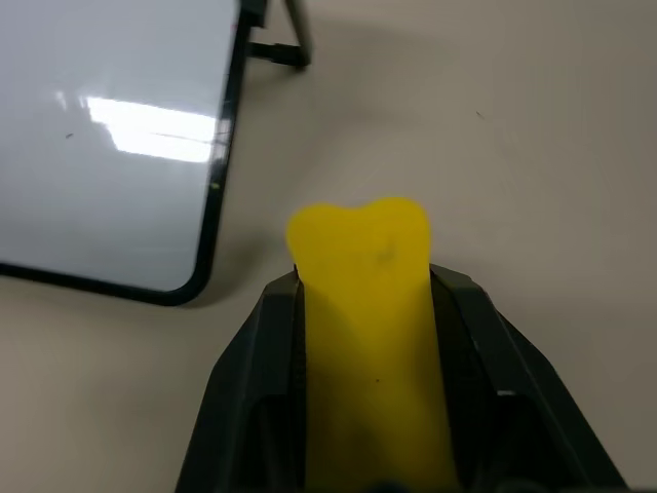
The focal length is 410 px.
(1) Tell me if the eraser at (370,309) is farther away than the spot at (230,39).
Solution: No
(2) Depth reading at the spot at (431,466)?
Solution: 7.4 cm
(3) distance camera the spot at (476,405)
Solution: 6.6 cm
